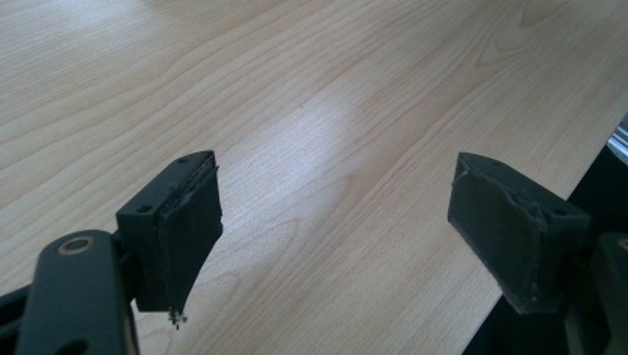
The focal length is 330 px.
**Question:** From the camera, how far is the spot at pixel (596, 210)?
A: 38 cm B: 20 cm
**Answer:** B

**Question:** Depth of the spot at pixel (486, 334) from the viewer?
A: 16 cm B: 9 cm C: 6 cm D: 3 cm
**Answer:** A

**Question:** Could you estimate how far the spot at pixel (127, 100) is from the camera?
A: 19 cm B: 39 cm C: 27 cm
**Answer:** A

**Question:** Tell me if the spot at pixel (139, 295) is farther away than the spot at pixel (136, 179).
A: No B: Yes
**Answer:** A

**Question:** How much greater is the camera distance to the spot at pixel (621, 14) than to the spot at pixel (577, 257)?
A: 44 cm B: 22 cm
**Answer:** B

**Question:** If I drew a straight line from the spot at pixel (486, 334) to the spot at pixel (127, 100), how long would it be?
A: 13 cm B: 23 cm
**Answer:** B

